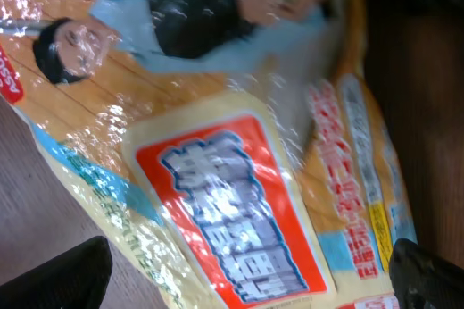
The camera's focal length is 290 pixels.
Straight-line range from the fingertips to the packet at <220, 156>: 33 millimeters.
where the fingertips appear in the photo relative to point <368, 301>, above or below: Above.
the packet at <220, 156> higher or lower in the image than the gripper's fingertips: Higher.
